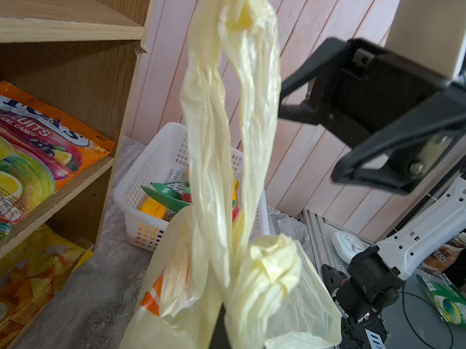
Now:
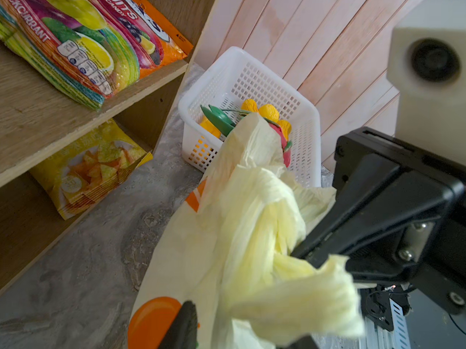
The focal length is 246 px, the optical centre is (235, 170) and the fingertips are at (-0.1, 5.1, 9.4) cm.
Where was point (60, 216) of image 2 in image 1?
out of view
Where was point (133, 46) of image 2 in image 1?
[45, 162]
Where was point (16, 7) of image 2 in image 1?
out of view
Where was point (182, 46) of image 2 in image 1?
[104, 145]
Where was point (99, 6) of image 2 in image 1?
[6, 134]
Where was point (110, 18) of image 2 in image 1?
[19, 142]
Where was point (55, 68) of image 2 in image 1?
out of view
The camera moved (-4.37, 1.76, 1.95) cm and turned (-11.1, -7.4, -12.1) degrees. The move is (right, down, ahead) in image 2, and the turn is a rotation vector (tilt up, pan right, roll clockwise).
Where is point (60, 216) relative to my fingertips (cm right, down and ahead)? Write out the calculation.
Match in image 1: out of view, so can't triangulate
Depth by eye ≈ 27.5 cm
Right of the camera ≈ -19.5 cm
Down from the camera ≈ 4.8 cm
From the fingertips = (right, down, depth) - fingertips = (-19.5, 4.8, 27.5) - (-0.1, 5.1, 9.4) = (-19.4, -0.3, 18.1) cm
Between the fingers? no
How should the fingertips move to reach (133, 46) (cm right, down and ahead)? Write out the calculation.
Match in image 1: (45, 162)
Lens distortion: small
Corrected for the turn = (45, 162) rotated by (11.1, 7.4, 12.1) degrees = (95, 81)
Shift in x = 95 - 133 = -38 px
Pixels from centre = 95 - 235 = -140 px
Depth = (focal length × move right - pixels from centre × move ahead) / shift = (246 × (-4.37) - (-140) × 1.95) / (-38) = (-1075.02 - (-273)) / (-38) = -802.02 / (-38) = 21.1 cm
Right of the camera ≈ -8.8 cm
Down from the camera ≈ -10.0 cm
From the fingertips = (right, down, depth) - fingertips = (-8.8, -10.0, 21.1) - (-0.1, 5.1, 9.4) = (-8.7, -15.1, 11.7) cm
Between the fingers? no
